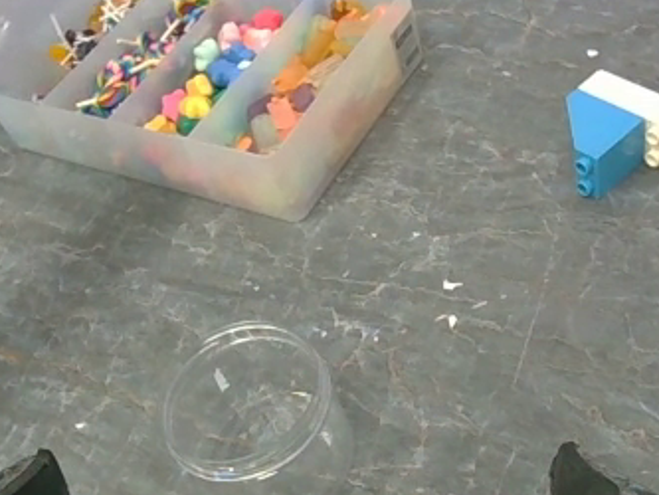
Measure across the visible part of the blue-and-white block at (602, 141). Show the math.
Real span ≈ 3.8 cm
Opposite edges: (575, 145), (644, 137)
Span in the image = √((644 − 575)² + (145 − 137)²) = 69 px
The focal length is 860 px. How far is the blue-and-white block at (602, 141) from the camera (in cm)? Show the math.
Depth = focal length × real span / span in the image = 860 × 3.8 / 69 = 47.4 cm
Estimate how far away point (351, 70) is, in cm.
53.5
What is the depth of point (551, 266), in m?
0.465
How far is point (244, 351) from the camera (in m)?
0.494
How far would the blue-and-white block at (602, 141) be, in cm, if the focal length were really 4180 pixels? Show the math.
Depth = focal length × real span / span in the image = 4180 × 3.8 / 69 = 230.2 cm
